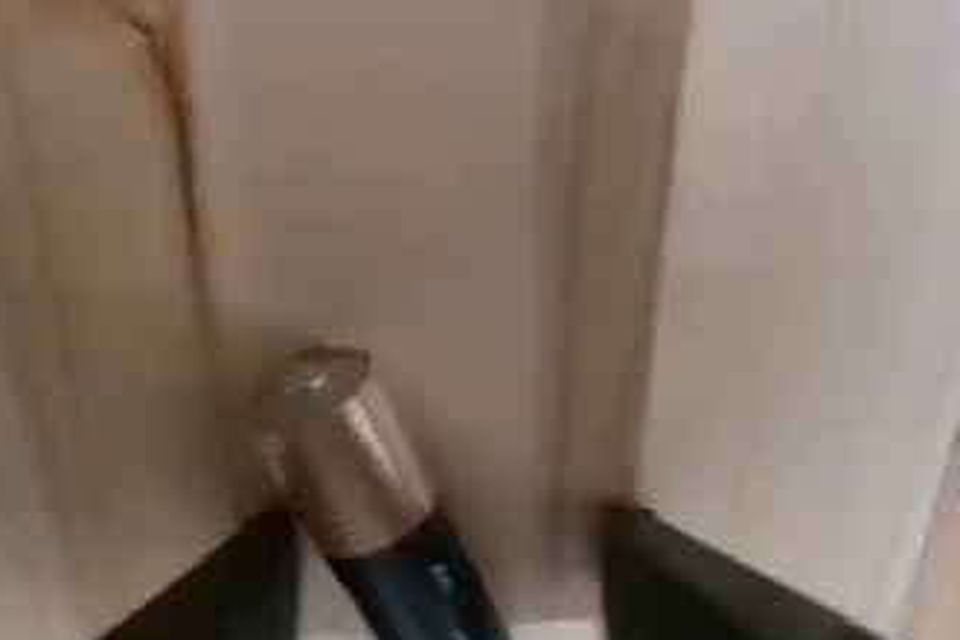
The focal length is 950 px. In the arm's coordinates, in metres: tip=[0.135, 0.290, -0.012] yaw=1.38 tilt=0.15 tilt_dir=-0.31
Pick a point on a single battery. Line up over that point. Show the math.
Single battery: at (400, 554)
Where the gripper would land: (463, 548)
Offset right in the picture ≈ -0.007 m
Offset up in the picture ≈ 0.012 m
Picture right, in the arm's axes = (cos(yaw), sin(yaw)) = (cos(1.38), sin(1.38)) = (0.190, 0.982)
Picture up, in the arm's axes = (-sin(yaw), cos(yaw)) = (-0.982, 0.190)
Move = offset right · picture right + offset up · picture up = -0.007 · (0.190, 0.982) + 0.012 · (-0.982, 0.190) = (-0.013, -0.005) m
New position = tip + move = (0.135, 0.290) + (-0.013, -0.005) = (0.122, 0.285) m
Length of the move = √((-0.013)² + (-0.005)²) = 0.014 m
Lined up before moving (within 0.02 m)? 0.014 < 0.02, so yes
